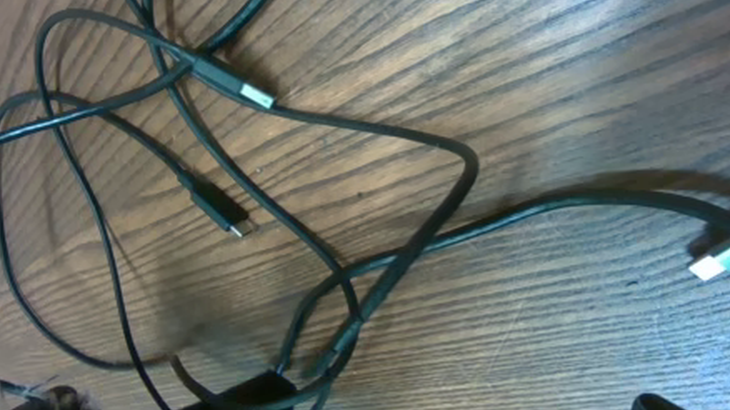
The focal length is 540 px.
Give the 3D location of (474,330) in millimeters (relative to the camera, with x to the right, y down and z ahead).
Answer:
(41, 47, 201)

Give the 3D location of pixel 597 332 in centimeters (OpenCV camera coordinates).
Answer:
(7.7, 4.2, 17.7)

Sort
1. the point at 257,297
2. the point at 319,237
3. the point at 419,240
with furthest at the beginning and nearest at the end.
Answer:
the point at 257,297 → the point at 319,237 → the point at 419,240

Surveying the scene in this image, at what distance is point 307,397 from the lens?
242 millimetres

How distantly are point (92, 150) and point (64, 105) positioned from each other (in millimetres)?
26

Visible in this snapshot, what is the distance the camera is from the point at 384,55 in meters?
0.179

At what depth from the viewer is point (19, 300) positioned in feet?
1.217

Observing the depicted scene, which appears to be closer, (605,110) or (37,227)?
(605,110)

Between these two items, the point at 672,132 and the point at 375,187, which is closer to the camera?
the point at 672,132

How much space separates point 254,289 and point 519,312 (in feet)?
0.404

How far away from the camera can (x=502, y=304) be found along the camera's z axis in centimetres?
19.1

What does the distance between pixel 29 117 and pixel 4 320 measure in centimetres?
20.0

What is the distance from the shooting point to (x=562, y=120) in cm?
15.9

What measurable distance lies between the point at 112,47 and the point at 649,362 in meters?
0.245

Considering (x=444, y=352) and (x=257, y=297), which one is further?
(x=257, y=297)

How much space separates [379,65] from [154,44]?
4.00 inches

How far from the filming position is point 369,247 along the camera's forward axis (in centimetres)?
21.0

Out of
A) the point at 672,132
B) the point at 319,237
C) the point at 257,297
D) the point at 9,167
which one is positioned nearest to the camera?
the point at 672,132

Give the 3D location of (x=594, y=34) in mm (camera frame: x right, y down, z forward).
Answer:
(62, -46, 147)

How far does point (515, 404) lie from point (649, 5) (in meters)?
0.144

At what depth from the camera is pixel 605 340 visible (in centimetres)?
17.7

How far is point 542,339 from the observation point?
0.188 metres

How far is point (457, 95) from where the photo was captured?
0.172m
